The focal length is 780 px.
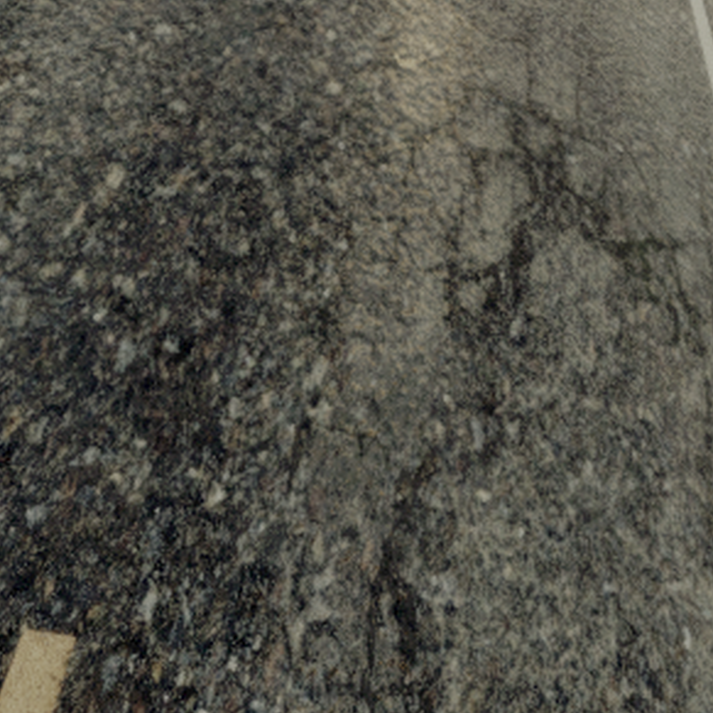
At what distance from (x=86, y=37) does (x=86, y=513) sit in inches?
115

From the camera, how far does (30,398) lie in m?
3.33

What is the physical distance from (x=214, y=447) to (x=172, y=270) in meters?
0.96

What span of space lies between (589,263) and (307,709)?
9.92ft

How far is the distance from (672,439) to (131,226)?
296 cm

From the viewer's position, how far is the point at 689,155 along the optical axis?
5.67 metres

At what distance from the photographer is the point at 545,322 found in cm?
425

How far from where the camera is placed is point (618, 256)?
476 cm

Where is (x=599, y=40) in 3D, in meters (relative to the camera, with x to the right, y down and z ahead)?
(2.00, -2.57, 6.25)

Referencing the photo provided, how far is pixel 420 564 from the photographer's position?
326 cm

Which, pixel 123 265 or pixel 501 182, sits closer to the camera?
pixel 123 265

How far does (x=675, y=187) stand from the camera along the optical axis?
5.37 metres

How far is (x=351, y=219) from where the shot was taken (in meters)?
4.34

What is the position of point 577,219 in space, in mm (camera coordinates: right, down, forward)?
(1415, -866, 4850)

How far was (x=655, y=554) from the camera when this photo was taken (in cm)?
357

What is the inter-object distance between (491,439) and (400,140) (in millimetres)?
2082

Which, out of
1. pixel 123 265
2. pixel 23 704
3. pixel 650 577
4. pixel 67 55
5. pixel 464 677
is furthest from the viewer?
pixel 67 55

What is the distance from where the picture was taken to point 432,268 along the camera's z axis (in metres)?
4.27

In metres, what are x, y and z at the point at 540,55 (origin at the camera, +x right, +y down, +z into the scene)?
(1.41, -2.27, 5.85)

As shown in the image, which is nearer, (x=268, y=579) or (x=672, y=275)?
(x=268, y=579)

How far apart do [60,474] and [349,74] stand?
315 cm

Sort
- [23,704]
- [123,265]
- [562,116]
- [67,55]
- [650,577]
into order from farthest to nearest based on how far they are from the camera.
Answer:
[562,116]
[67,55]
[123,265]
[650,577]
[23,704]

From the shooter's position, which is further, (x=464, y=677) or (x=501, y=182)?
(x=501, y=182)
